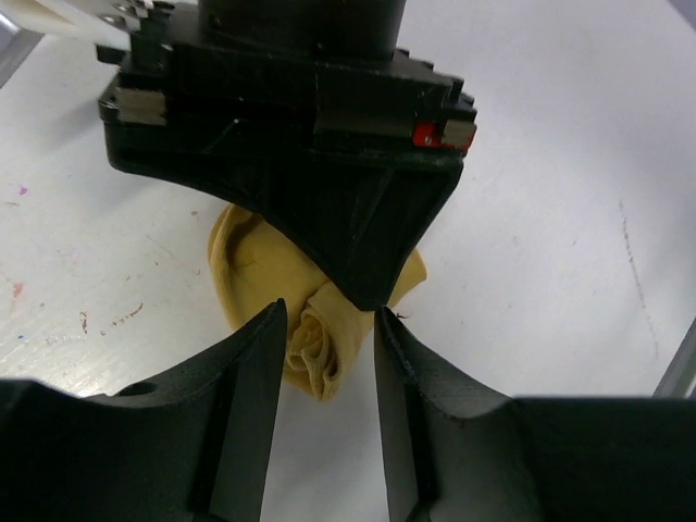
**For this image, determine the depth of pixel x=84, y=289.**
6.7 inches

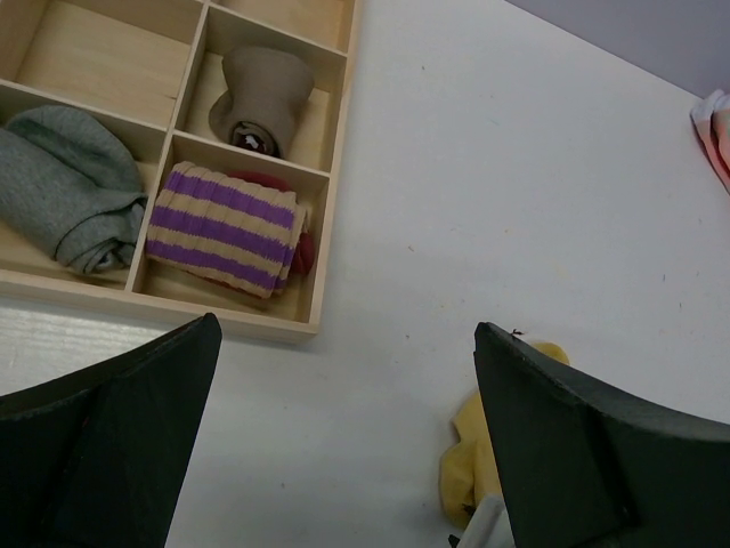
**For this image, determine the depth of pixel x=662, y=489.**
2.2 inches

